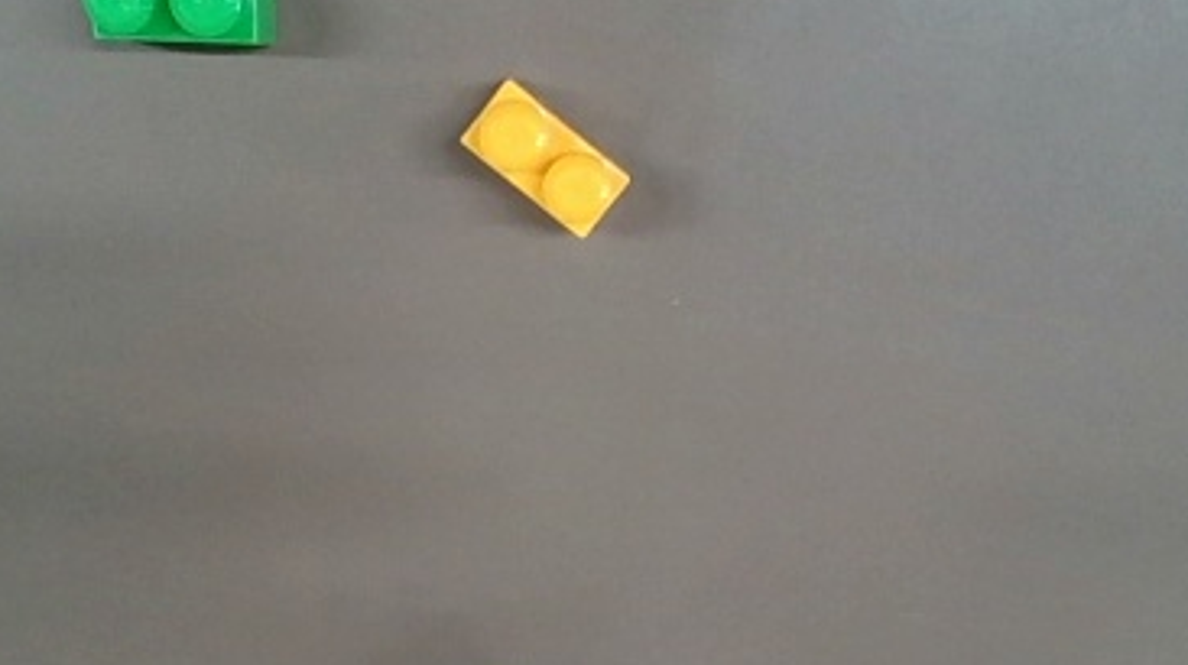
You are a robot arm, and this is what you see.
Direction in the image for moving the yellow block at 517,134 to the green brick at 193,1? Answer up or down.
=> up
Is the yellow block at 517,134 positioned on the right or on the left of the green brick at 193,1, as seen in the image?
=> right
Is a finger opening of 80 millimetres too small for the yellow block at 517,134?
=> nope
